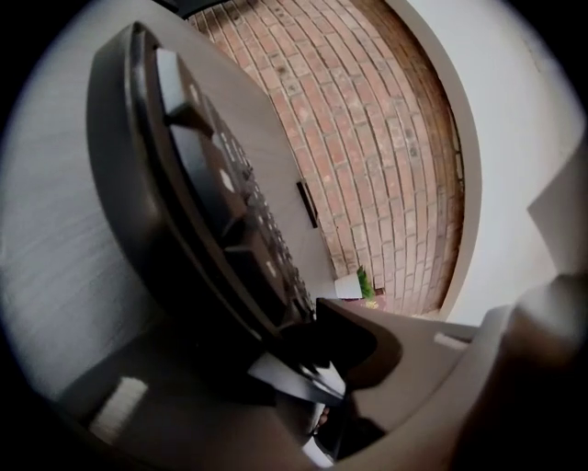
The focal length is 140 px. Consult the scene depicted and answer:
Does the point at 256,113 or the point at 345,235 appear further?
the point at 345,235

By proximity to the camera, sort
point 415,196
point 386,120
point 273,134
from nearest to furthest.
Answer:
point 273,134 → point 386,120 → point 415,196

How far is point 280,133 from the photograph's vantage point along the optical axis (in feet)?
1.24

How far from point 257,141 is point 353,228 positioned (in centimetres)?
47.5

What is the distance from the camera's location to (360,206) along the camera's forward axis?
506mm

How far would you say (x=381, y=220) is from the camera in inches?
20.13

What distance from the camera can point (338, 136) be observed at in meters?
0.41

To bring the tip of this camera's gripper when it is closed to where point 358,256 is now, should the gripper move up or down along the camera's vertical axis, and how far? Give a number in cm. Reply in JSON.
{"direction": "down", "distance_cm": 4.6}

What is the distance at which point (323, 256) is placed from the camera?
476 mm

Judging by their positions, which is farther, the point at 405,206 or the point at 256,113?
the point at 405,206

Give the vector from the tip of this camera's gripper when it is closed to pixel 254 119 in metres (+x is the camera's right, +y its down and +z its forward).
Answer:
(-0.089, -0.278, 0.107)

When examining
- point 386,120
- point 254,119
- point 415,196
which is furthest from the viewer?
point 415,196

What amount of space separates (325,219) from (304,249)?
291mm

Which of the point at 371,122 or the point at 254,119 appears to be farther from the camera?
the point at 371,122

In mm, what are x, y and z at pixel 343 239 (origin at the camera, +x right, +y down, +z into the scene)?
(204, 22, 577)

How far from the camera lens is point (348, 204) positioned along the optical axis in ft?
1.68

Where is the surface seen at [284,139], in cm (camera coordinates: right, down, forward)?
(-3.7, -31.6, 40.5)

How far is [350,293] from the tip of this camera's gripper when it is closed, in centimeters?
47.7

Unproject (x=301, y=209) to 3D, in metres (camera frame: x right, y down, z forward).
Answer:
(0.016, -0.067, 0.364)

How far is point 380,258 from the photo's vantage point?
58.3cm

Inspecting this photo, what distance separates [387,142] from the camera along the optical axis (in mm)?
385

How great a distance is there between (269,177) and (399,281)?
80.4 centimetres

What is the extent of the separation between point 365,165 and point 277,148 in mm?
323

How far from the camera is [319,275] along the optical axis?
1.171 feet

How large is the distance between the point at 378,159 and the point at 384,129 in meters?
0.11

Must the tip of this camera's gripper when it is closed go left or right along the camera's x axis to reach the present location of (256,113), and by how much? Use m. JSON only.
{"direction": "left", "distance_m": 0.092}

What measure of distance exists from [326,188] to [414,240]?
1.548 ft
